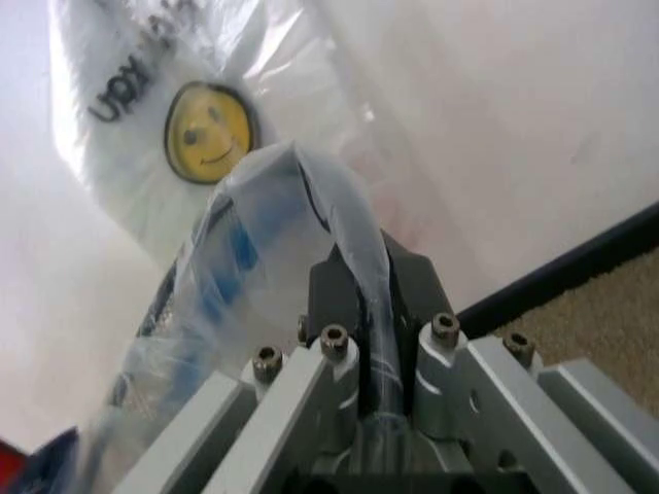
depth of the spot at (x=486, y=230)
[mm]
That's 428 mm.

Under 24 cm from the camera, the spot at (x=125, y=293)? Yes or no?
No.

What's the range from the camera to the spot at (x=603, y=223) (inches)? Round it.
I'd estimate 16 in.

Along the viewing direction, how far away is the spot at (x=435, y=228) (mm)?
Roughly 429 mm.

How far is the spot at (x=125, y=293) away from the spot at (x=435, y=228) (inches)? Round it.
18 in

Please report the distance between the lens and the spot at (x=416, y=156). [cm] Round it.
The spot at (x=416, y=156) sits about 39 cm away.

